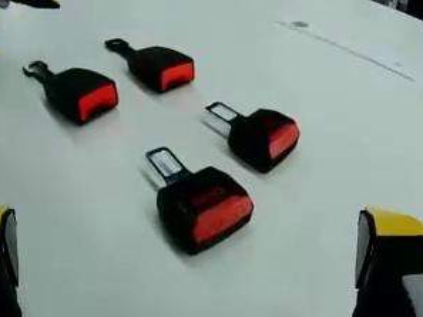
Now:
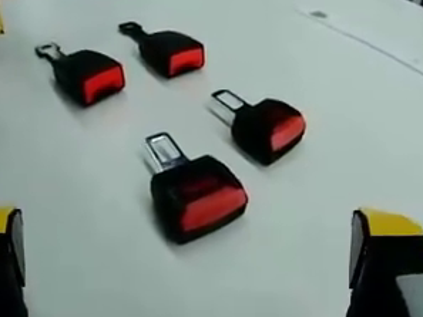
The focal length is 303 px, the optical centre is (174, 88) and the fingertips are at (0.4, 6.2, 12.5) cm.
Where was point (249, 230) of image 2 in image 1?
[255, 238]
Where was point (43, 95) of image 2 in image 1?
[35, 115]
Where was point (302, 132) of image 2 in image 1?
[296, 140]
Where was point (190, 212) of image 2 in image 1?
[201, 223]
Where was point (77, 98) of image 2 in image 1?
[71, 116]
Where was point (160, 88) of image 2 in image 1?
[151, 103]
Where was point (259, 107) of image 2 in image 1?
[253, 117]
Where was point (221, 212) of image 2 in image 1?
[229, 221]
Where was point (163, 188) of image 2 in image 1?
[171, 202]
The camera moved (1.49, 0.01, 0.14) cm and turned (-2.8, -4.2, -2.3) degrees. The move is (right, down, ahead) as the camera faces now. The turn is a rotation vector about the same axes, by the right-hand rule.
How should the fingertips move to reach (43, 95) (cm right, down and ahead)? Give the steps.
Match in image 1: (35, 115)
Lens distortion: too large to triangulate
Estimated depth ≈ 30.2 cm
Right of the camera ≈ -14.0 cm
Down from the camera ≈ 0.8 cm
Offset = (right, down, depth) − fingertips = (-14.0, 0.8, 30.2) − (0.4, 6.2, 12.5) = (-14.4, -5.4, 17.7) cm
Would the fingertips close on that exact spot? no
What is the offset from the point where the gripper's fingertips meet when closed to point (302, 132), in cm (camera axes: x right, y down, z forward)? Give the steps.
Match in image 1: (296, 140)
Lens distortion: large, but it has little effect on this depth
Corrected for the turn = (296, 140) rotated by (2.8, 4.2, 2.3) degrees = (320, 132)
Shift in x = 320 − 302 = 18 px
Pixels from centre = 320 − 174 = 146 px
Depth = (focal length × move right − pixels from centre × move ahead) ÷ shift = (303 × 1.49 − 146 × 0.14) ÷ 18 = (451.47 − 20.44) ÷ 18 = 431.03 ÷ 18 = 23.9 cm
Right of the camera ≈ 10.9 cm
Down from the camera ≈ 3.7 cm
Offset = (right, down, depth) − fingertips = (10.9, 3.7, 23.9) − (0.4, 6.2, 12.5) = (10.5, -2.5, 11.4) cm
Would the fingertips close on that exact spot? no
